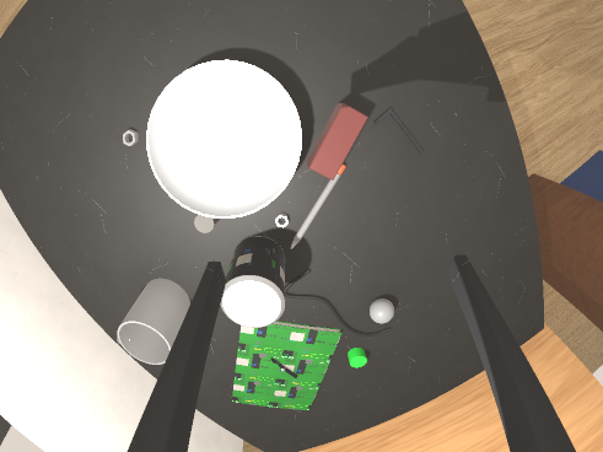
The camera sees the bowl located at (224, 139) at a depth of 35 centimetres.
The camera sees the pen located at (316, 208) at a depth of 39 centimetres.
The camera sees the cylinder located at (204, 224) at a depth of 37 centimetres.
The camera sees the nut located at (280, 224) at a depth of 40 centimetres.
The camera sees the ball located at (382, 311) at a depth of 43 centimetres.
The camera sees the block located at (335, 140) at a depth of 32 centimetres.
